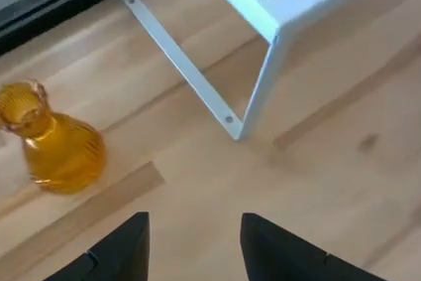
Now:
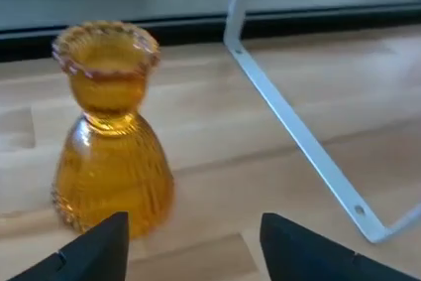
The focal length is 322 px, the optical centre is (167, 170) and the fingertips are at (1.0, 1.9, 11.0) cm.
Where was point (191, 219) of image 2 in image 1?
[120, 161]
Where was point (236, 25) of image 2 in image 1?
out of view
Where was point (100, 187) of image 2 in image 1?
[55, 163]
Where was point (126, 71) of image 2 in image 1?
[35, 107]
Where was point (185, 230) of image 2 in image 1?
[118, 169]
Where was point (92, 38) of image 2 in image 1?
[7, 95]
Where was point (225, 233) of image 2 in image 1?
[142, 163]
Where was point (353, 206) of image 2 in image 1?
[224, 117]
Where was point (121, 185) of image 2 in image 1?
[68, 157]
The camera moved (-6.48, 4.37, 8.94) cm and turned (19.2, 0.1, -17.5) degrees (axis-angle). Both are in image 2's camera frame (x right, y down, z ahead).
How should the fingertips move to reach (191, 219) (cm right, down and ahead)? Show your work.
Same point in image 1: (120, 161)
Lens distortion: small
With the camera's turn undone = (120, 161) rotated by (-19.2, -0.1, 17.5) degrees = (106, 256)
Shift in x = 106 - 191 = -85 px
Pixels from centre = 106 - 167 = -61 px
Depth = (focal length * move right - pixels from centre * move ahead) / shift = (322 * (-6.48) - (-61) * 8.94) / (-85) = (-2086.56 - (-545.34)) / (-85) = -1541.22 / (-85) = 18.1 cm
Right of the camera = (x - centre x) * depth / focal length = (191 - 167) * 18.1 / 322 = 1.3 cm
Down from the camera = (y - centre y) * depth / focal length = (219 - 170) * 18.1 / 322 = 2.8 cm
From the fingertips = (right, down, depth) - fingertips = (1.3, 2.8, 18.1) - (1.0, 1.9, 11.0) = (0.3, 0.9, 7.1) cm
Would the fingertips close on that exact spot? no
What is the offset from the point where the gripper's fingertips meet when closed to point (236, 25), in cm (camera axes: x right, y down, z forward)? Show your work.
Same point in image 1: out of view, so can't triangulate
Depth by eye: about 28.7 cm
Right of the camera = (x - centre x) * depth / focal length = (236 - 167) * 28.7 / 322 = 6.1 cm
Down from the camera = (y - centre y) * depth / focal length = (25 - 170) * 28.7 / 322 = -12.9 cm
From the fingertips = (right, down, depth) - fingertips = (6.1, -12.9, 28.7) - (1.0, 1.9, 11.0) = (5.1, -14.8, 17.7) cm
Would the fingertips close on that exact spot? no
